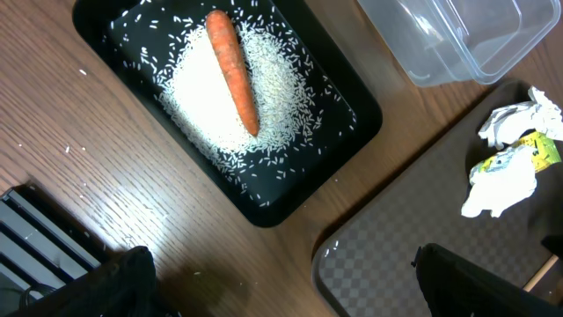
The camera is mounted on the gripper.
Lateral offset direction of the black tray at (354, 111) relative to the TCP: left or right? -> From what I can see, right.
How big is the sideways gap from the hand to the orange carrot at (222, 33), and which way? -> Estimate: 0.061 meters to the left.
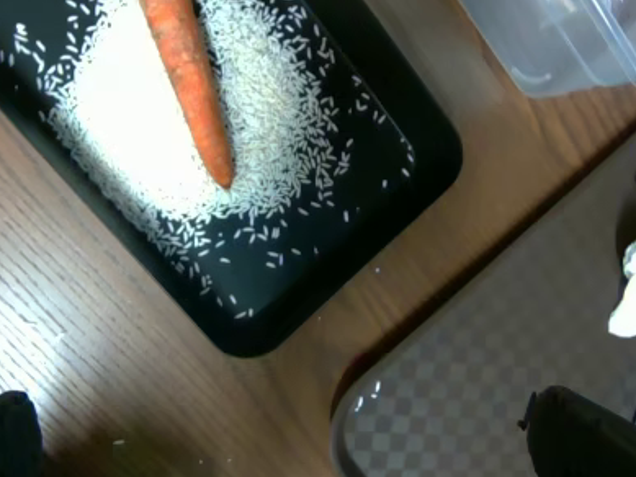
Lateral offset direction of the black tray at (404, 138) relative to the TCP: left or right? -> From what I can see, right.
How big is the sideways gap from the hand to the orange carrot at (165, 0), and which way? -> Estimate: 0.061 meters to the left.
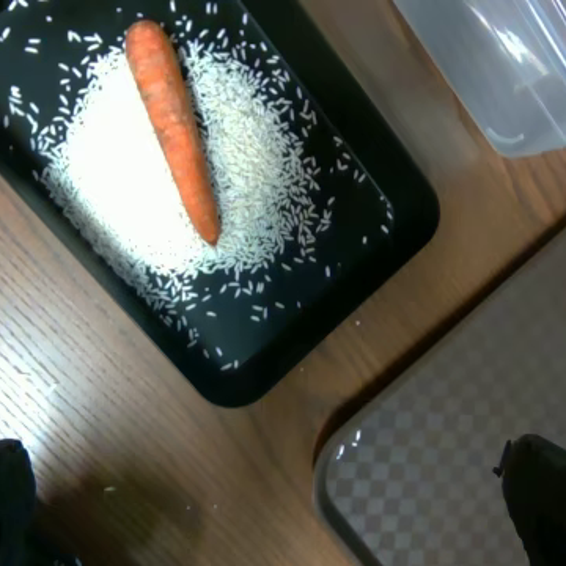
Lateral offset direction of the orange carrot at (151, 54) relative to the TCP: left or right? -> From what I can see, left.
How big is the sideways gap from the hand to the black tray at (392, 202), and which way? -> Estimate: 0.085 meters to the right.
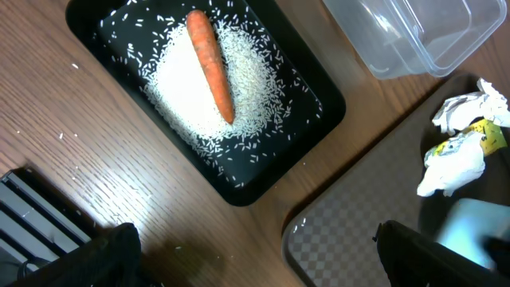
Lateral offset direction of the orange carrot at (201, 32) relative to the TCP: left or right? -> From what I can see, left.
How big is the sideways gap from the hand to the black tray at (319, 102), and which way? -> Estimate: 0.083 meters to the right.
